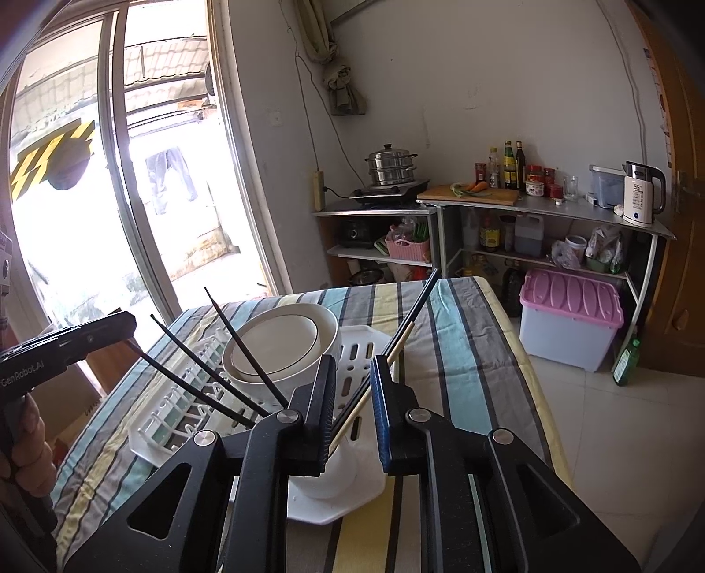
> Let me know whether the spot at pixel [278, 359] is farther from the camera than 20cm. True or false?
True
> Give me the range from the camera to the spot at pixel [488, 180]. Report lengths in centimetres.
122.9cm
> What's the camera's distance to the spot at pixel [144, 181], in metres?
1.972m
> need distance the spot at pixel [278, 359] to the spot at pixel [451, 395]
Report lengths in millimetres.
216mm
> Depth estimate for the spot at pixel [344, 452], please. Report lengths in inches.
7.8in
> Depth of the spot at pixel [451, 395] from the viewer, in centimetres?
28.9cm
